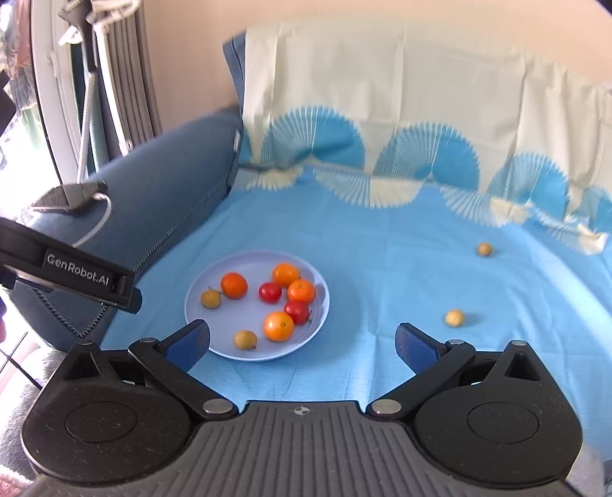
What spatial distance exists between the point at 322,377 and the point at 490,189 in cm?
60.2

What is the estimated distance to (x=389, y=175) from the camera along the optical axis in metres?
0.641

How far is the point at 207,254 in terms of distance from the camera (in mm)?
465

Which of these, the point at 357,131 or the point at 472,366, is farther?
the point at 357,131

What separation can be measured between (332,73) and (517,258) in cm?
56.0

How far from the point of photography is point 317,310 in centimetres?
36.5

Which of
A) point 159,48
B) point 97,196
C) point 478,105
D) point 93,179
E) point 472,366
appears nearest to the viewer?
point 472,366

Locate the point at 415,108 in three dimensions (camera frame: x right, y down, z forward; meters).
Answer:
(0.256, -0.339, 0.553)

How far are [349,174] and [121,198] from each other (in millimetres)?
492

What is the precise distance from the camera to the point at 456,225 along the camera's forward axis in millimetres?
522

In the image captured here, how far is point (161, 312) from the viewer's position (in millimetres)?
366

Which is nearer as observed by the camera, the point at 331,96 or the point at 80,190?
the point at 80,190

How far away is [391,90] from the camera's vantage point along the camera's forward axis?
0.548m

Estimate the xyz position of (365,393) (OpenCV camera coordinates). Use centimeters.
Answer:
(6.9, 15.1, 28.5)

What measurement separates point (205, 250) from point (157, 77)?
0.837 metres

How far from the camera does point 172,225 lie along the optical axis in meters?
0.476

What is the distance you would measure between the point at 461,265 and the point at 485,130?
360 mm

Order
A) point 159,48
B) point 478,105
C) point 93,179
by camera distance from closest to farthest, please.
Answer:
point 93,179 → point 478,105 → point 159,48

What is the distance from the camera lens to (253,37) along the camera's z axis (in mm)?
563

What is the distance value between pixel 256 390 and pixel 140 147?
1.688ft

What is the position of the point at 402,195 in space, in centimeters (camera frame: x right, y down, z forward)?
(21.9, -13.5, 60.0)

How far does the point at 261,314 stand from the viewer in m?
0.371

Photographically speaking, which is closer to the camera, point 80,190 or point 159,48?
point 80,190
